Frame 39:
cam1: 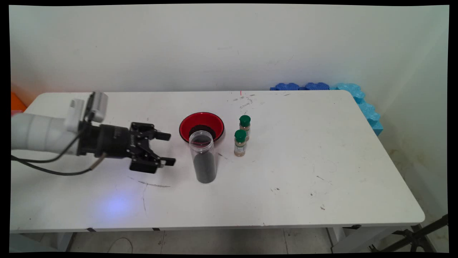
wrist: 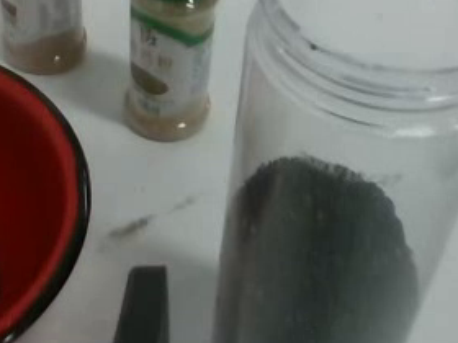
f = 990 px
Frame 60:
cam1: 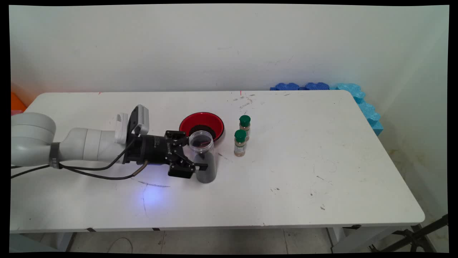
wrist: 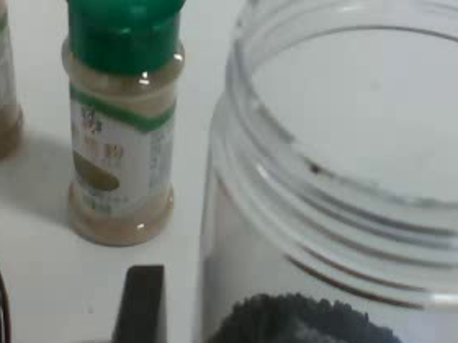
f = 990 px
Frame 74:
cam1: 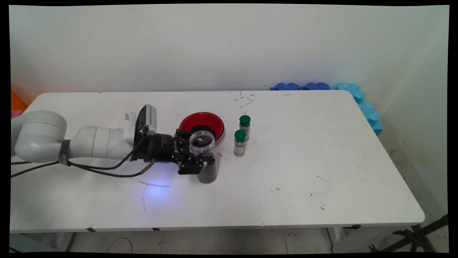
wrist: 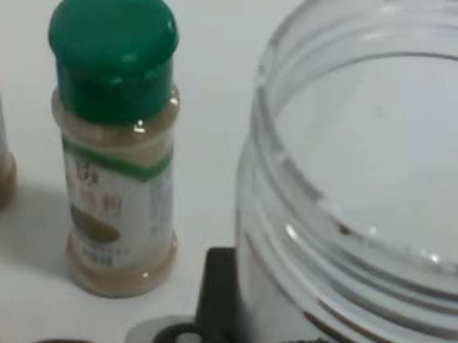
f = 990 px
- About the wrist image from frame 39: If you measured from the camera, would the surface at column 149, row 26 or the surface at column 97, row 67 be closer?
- The surface at column 149, row 26
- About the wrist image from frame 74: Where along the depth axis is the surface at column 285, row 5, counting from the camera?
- Approx. 46.2 centimeters
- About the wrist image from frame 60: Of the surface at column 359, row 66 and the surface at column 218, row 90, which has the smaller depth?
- The surface at column 359, row 66
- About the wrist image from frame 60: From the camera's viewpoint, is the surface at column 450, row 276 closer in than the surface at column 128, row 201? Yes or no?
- Yes
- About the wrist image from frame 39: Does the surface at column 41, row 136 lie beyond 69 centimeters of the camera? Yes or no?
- No
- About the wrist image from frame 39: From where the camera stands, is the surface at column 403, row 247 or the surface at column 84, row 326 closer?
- The surface at column 403, row 247
